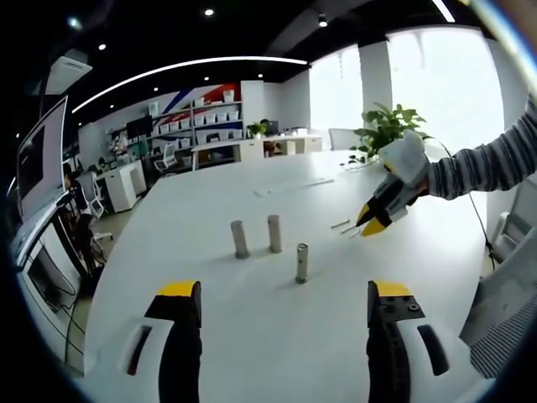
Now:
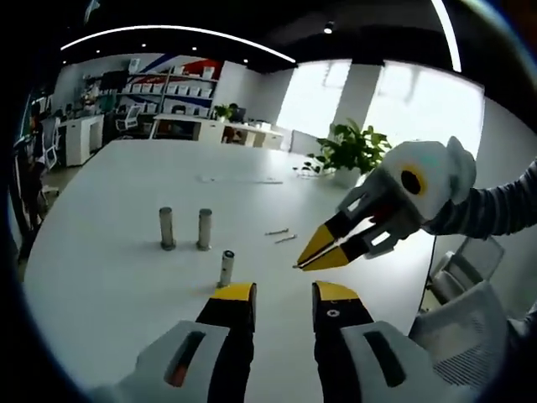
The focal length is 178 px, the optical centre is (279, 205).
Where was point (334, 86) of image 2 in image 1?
[352, 75]
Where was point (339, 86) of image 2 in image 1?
[356, 73]
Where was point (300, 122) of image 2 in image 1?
[334, 119]
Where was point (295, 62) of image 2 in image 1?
[307, 63]
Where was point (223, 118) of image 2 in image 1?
[259, 135]
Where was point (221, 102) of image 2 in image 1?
[251, 120]
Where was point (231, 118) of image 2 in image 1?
[266, 133]
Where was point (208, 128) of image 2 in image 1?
[248, 148]
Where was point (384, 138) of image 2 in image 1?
[414, 113]
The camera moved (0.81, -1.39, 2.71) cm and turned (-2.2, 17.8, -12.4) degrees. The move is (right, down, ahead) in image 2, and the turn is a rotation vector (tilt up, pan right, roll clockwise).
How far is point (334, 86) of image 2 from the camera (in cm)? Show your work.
Match in image 1: (352, 75)
Lens distortion: too large to triangulate
Estimated depth ≈ 272.1 cm
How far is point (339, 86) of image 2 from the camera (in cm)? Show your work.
Match in image 1: (356, 73)
Lens distortion: too large to triangulate
Estimated depth ≈ 263.4 cm
